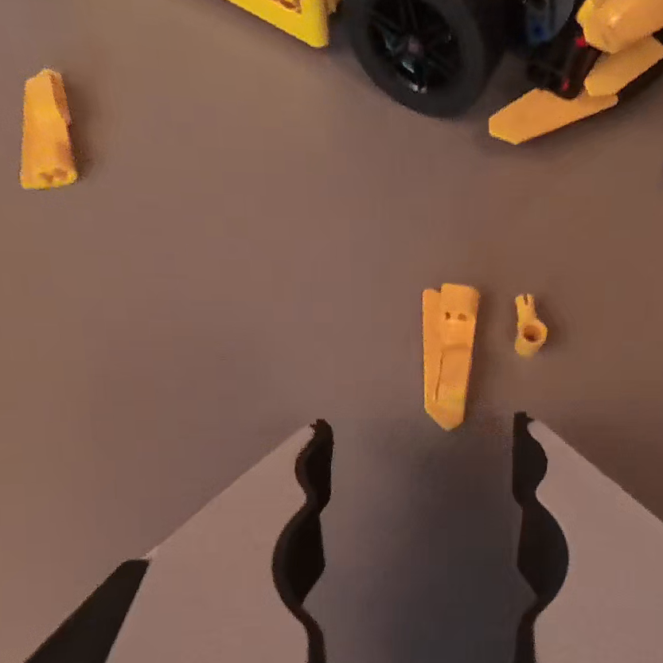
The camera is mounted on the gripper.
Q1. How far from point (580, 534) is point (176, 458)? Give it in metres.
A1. 0.112 m

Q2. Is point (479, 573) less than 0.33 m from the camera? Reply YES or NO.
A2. YES

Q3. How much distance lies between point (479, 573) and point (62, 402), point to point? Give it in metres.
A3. 0.117 m

